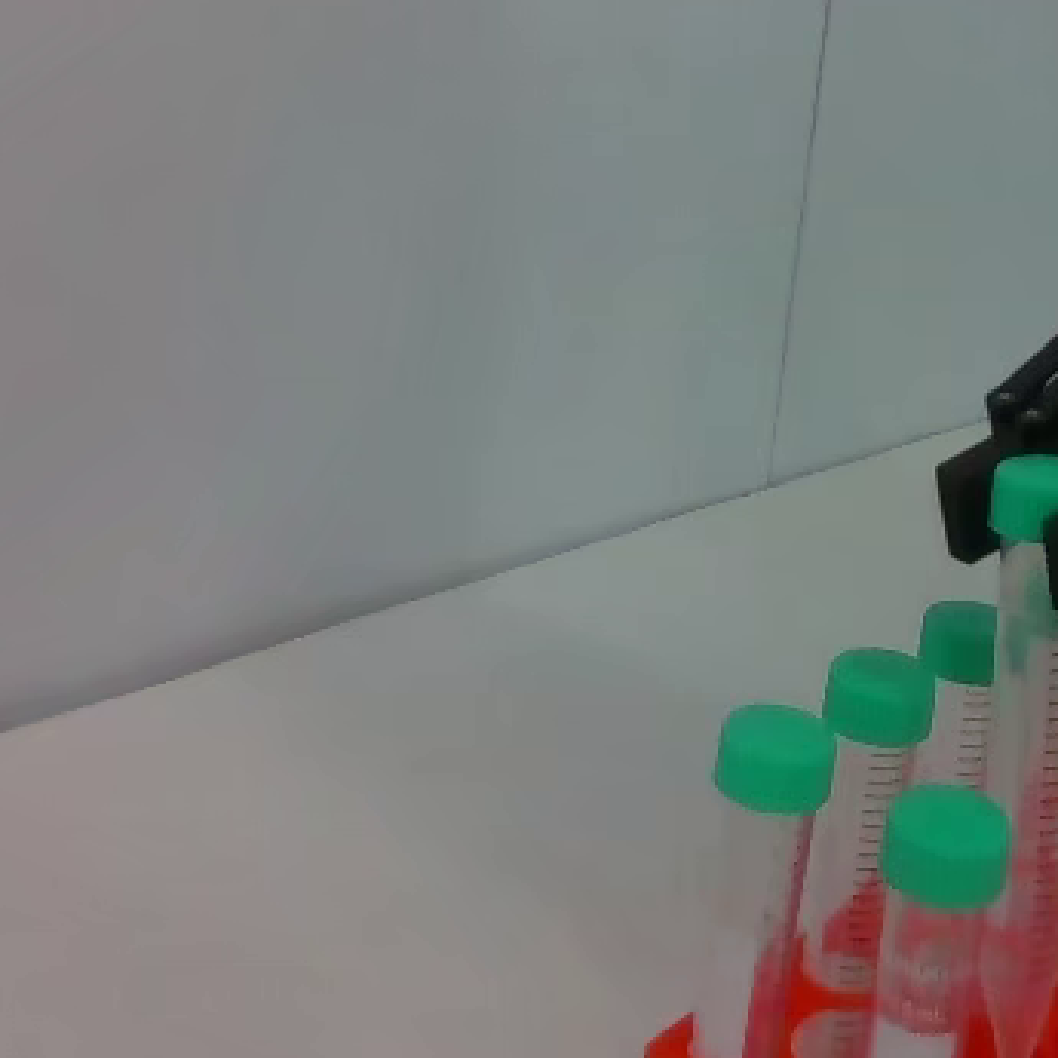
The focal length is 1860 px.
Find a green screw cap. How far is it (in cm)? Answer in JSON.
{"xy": [777, 749], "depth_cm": 32.3}
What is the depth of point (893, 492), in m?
0.799
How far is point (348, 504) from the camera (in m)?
0.615
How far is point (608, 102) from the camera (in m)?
0.652
